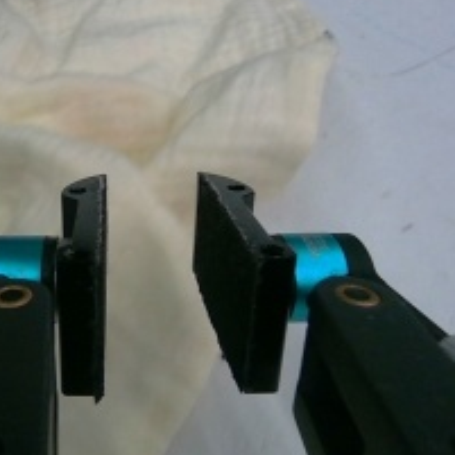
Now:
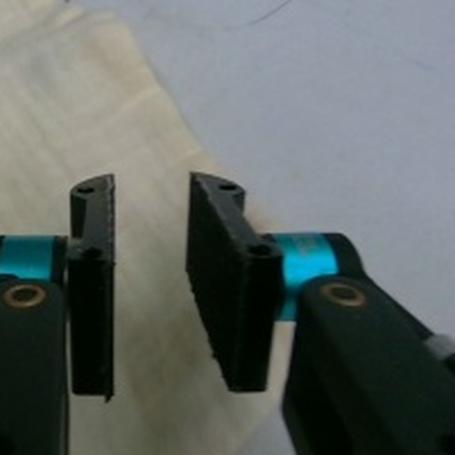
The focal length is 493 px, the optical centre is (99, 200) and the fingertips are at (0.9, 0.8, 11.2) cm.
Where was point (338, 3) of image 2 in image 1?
out of view
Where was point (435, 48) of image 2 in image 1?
out of view
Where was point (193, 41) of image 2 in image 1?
[346, 81]
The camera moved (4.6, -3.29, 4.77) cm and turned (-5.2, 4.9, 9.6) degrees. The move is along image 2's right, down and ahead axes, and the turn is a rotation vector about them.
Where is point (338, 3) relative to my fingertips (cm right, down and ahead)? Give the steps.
Same point in image 1: out of view, so can't triangulate
Depth by eye ≈ 16.9 cm
Right of the camera = (x − centre x) × depth / focal length = (338 − 99) × 16.9 / 493 = 8.2 cm
Down from the camera = (y − centre y) × depth / focal length = (3 − 200) × 16.9 / 493 = -6.8 cm
Offset = (right, down, depth) − fingertips = (8.2, -6.8, 16.9) − (0.9, 0.8, 11.2) = (7.3, -7.6, 5.7) cm
If I closed now, would that point be between the fingertips? no
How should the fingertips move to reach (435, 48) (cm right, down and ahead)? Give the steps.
Same point in image 1: out of view, so can't triangulate
Depth by eye ≈ 15.4 cm
Right of the camera = (x − centre x) × depth / focal length = (435 − 99) × 15.4 / 493 = 10.5 cm
Down from the camera = (y − centre y) × depth / focal length = (48 − 200) × 15.4 / 493 = -4.7 cm
Offset = (right, down, depth) − fingertips = (10.5, -4.7, 15.4) − (0.9, 0.8, 11.2) = (9.6, -5.5, 4.2) cm
If I closed now, would that point be between the fingertips? no
